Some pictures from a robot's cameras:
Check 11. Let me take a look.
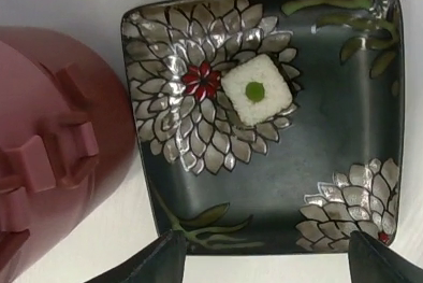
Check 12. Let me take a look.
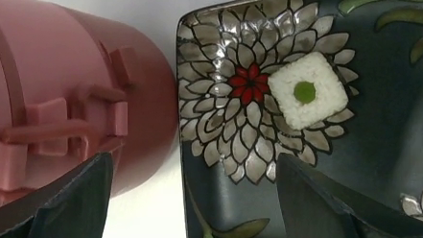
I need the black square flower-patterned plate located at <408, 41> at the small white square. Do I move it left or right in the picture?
left
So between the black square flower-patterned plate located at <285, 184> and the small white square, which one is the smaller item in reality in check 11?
the small white square
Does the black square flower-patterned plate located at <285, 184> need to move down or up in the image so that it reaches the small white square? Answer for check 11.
up
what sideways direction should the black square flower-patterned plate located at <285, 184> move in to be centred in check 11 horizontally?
left
